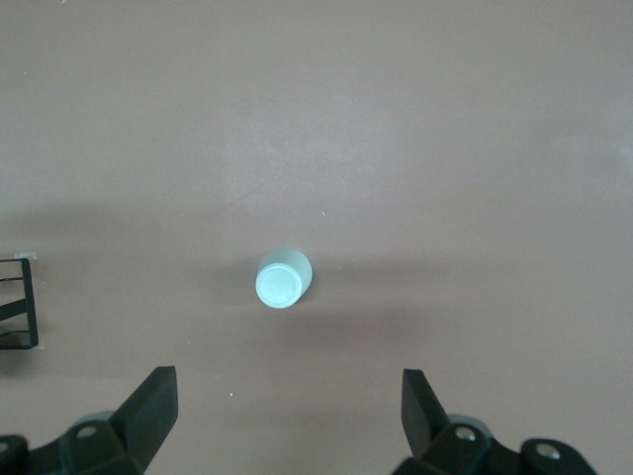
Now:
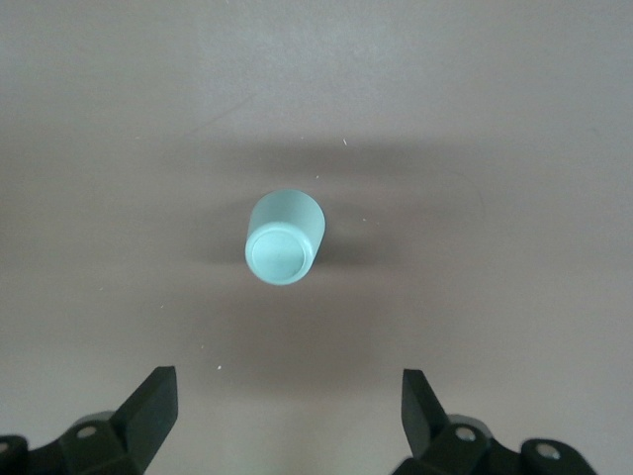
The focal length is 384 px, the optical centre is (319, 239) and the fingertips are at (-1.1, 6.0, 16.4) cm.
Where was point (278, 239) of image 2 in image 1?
[278, 274]
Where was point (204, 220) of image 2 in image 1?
[224, 271]
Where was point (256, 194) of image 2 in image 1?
[263, 252]
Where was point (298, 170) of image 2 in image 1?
[292, 234]
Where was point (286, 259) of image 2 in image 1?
[283, 288]
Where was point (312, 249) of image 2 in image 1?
[302, 283]
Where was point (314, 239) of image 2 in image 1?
[303, 278]
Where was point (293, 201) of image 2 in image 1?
[289, 252]
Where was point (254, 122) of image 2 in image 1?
[262, 202]
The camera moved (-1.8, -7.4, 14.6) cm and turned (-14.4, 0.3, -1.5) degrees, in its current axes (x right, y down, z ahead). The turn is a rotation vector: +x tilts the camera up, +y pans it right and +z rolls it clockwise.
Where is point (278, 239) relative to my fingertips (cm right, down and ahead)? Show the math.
Same point in image 1: (278, 274)
Lens distortion: small
Without the rotation = (278, 274) rotated by (14.4, -0.3, 1.5) degrees = (276, 176)
Shift in y = 176 - 239 = -63 px
Pixels from centre = 176 - 239 = -63 px
Depth = (focal length * move down - pixels from centre * move ahead) / shift = (384 * (-7.4) - (-63) * 14.6) / (-63) = (-2841.6 - (-919.8)) / (-63) = -1921.8 / (-63) = 30.5 cm
Right of the camera = (x - centre x) * depth / focal length = (278 - 319) * 30.5 / 384 = -3.3 cm
Down from the camera = (y - centre y) * depth / focal length = (239 - 239) * 30.5 / 384 = 0.0 cm
Offset = (right, down, depth) - fingertips = (-3.3, 0.0, 30.5) - (-1.1, 6.0, 16.4) = (-2.2, -6.0, 14.1) cm
Would the fingertips close on that exact spot? no
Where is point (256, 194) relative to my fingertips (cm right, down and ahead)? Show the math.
Same point in image 1: (263, 252)
Lens distortion: small
Without the rotation = (263, 252) rotated by (14.4, -0.3, 1.5) degrees = (261, 153)
Shift in y = 153 - 194 = -41 px
Pixels from centre = 153 - 239 = -86 px
Depth = (focal length * move down - pixels from centre * move ahead) / shift = (384 * (-7.4) - (-86) * 14.6) / (-41) = (-2841.6 - (-1255.6)) / (-41) = -1586 / (-41) = 38.7 cm
Right of the camera = (x - centre x) * depth / focal length = (256 - 319) * 38.7 / 384 = -6.3 cm
Down from the camera = (y - centre y) * depth / focal length = (194 - 239) * 38.7 / 384 = -4.5 cm
Offset = (right, down, depth) - fingertips = (-6.3, -4.5, 38.7) - (-1.1, 6.0, 16.4) = (-5.2, -10.5, 22.3) cm
Would the fingertips close on that exact spot? no
